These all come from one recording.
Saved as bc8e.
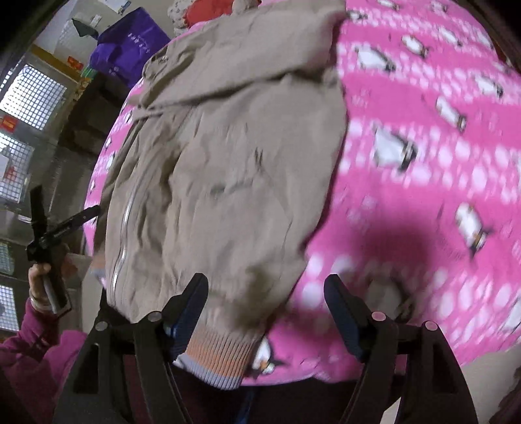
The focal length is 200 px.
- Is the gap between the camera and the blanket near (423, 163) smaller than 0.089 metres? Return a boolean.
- false
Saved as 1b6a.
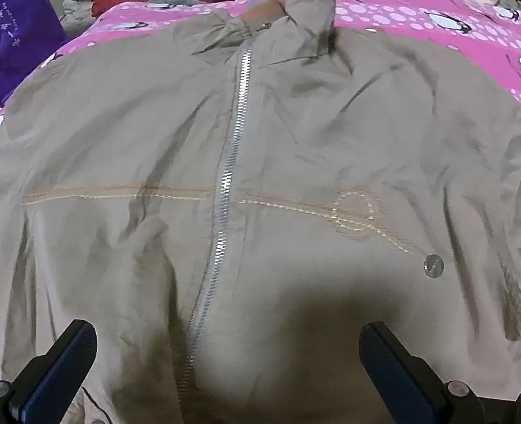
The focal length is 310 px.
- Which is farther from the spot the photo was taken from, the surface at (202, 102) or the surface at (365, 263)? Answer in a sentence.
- Of the surface at (202, 102) and the surface at (365, 263), the one sitting further away is the surface at (202, 102).
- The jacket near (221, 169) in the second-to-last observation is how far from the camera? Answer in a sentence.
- As far as I can tell, the jacket near (221, 169) in the second-to-last observation is 0.197 metres from the camera.
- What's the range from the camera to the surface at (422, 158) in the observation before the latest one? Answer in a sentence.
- From where the picture was taken, the surface at (422, 158) in the observation before the latest one is about 0.135 metres away.
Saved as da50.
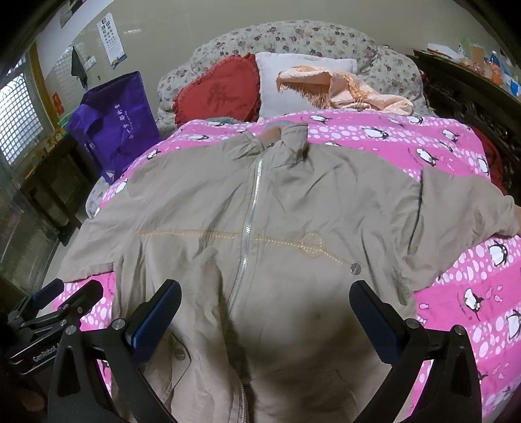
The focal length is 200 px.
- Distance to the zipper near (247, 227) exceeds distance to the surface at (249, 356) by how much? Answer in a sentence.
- Compared with the surface at (249, 356), the zipper near (247, 227) is farther from the lens by 0.087 metres.
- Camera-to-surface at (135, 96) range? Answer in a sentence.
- In this image, the depth of the surface at (135, 96) is roughly 0.467 metres.
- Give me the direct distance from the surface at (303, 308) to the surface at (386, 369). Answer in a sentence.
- The surface at (386, 369) lies at a distance from the surface at (303, 308) of about 0.124 metres.
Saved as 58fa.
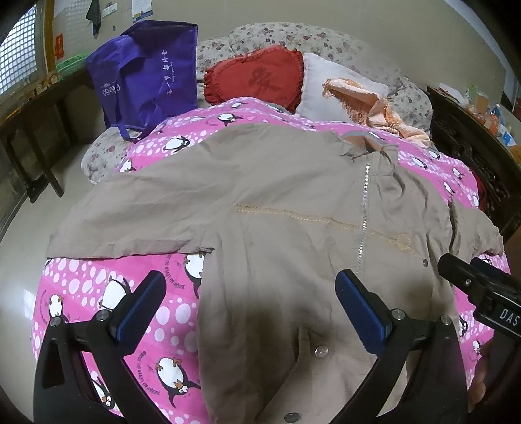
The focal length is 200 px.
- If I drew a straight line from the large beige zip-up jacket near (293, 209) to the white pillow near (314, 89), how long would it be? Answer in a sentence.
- The large beige zip-up jacket near (293, 209) and the white pillow near (314, 89) sit about 0.618 metres from each other.
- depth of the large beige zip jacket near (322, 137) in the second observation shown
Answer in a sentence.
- The estimated depth of the large beige zip jacket near (322, 137) in the second observation shown from the camera is 0.201 metres.
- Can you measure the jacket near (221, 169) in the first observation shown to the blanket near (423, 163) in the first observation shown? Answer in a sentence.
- The direct distance between the jacket near (221, 169) in the first observation shown and the blanket near (423, 163) in the first observation shown works out to 0.199 metres.
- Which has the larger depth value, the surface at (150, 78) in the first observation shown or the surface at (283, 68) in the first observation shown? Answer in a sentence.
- Comparing the surface at (283, 68) in the first observation shown and the surface at (150, 78) in the first observation shown, the more distant object is the surface at (150, 78) in the first observation shown.
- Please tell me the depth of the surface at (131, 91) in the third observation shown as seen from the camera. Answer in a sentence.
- The surface at (131, 91) in the third observation shown has a depth from the camera of 0.445 metres.
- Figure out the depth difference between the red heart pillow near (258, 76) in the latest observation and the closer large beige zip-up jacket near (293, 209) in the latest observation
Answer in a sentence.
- The red heart pillow near (258, 76) in the latest observation sits deeper in the scene than the large beige zip-up jacket near (293, 209) in the latest observation, by 0.382 metres.
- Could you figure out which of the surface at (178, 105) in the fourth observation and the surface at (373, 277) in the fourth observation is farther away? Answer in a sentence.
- Of the surface at (178, 105) in the fourth observation and the surface at (373, 277) in the fourth observation, the more remote from the camera is the surface at (178, 105) in the fourth observation.
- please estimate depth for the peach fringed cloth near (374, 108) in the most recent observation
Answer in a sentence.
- Seen from the camera, the peach fringed cloth near (374, 108) in the most recent observation lies at a depth of 0.536 metres.
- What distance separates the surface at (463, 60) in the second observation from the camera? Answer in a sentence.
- The surface at (463, 60) in the second observation sits 0.190 metres from the camera.
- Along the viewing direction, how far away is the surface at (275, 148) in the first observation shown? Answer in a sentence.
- The distance between the lens and the surface at (275, 148) in the first observation shown is 0.175 metres.
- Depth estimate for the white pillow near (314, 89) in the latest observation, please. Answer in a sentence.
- Looking through the camera, the white pillow near (314, 89) in the latest observation is about 0.629 metres away.
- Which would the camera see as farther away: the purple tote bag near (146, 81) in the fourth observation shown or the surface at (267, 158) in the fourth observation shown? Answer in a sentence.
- In terms of distance to the camera, between the purple tote bag near (146, 81) in the fourth observation shown and the surface at (267, 158) in the fourth observation shown the larger belongs to the purple tote bag near (146, 81) in the fourth observation shown.
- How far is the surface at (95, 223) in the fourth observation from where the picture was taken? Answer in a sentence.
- Relative to the camera, the surface at (95, 223) in the fourth observation sits at a depth of 0.217 metres.
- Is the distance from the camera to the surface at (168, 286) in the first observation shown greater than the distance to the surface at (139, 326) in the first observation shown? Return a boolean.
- true
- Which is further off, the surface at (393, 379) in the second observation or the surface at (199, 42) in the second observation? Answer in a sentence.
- For the surface at (393, 379) in the second observation versus the surface at (199, 42) in the second observation, the deeper object is the surface at (199, 42) in the second observation.
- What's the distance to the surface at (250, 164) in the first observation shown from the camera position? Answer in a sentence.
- The camera is separated from the surface at (250, 164) in the first observation shown by 0.181 metres.
